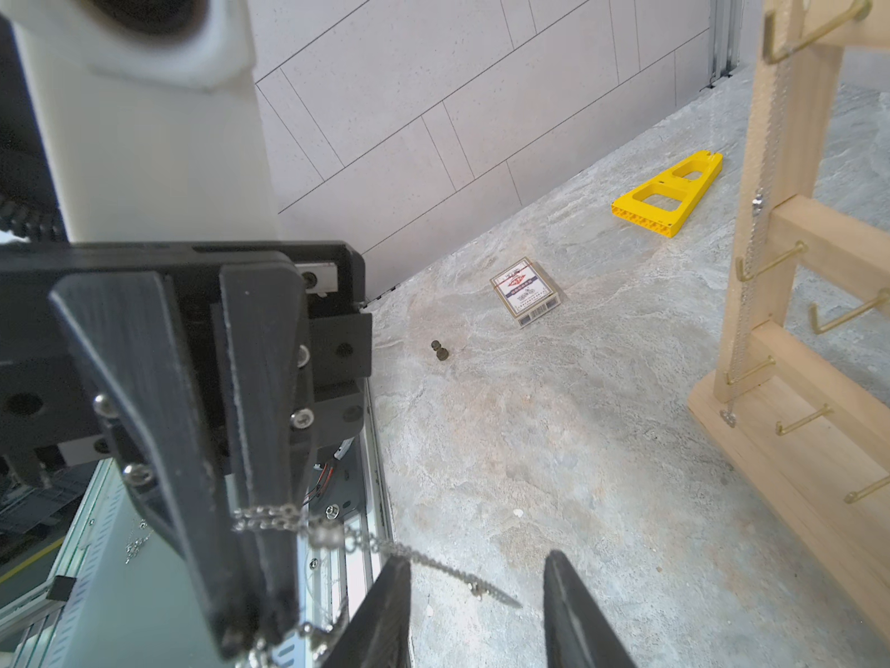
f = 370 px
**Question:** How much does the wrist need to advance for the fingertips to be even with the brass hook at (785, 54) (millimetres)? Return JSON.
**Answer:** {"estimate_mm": 87}

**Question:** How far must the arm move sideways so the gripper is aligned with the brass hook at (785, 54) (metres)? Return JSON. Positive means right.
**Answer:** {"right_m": 0.099}

